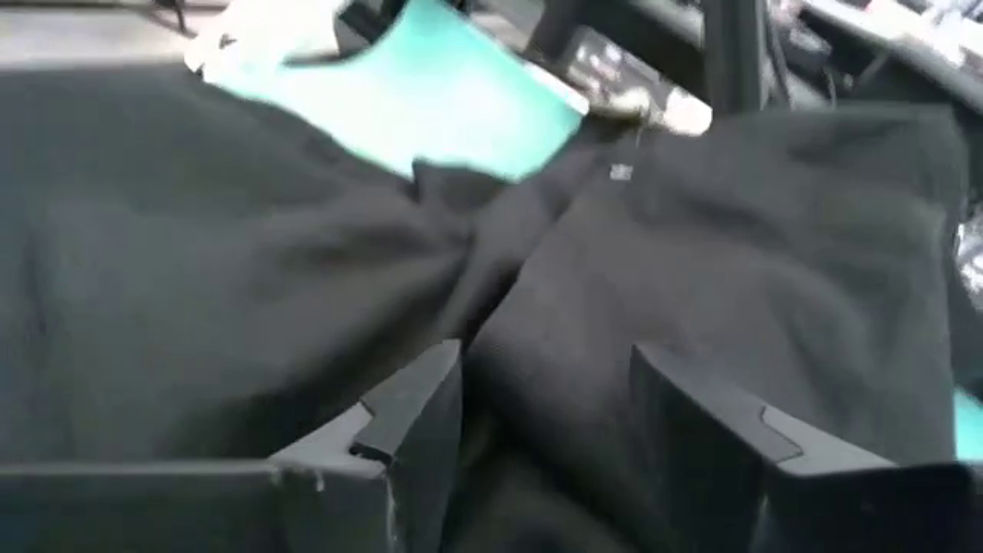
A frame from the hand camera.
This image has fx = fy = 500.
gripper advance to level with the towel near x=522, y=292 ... 1.1 in
